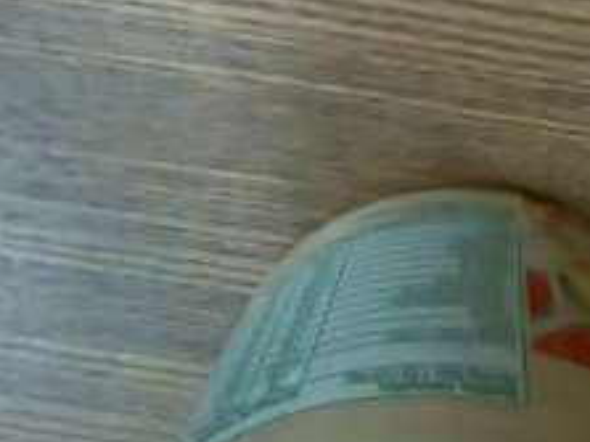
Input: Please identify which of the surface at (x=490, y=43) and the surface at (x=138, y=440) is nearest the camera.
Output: The surface at (x=490, y=43).
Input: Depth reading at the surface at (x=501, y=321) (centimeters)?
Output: Approx. 8.1 cm.
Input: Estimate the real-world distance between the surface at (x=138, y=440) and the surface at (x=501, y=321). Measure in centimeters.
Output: Approx. 8.6 cm.
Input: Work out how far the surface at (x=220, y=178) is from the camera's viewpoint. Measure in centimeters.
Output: Approx. 12.5 cm.
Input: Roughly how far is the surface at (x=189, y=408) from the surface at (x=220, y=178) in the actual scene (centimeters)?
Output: Approx. 4.2 cm.
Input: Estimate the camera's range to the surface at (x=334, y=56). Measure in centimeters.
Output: Approx. 11.3 cm.
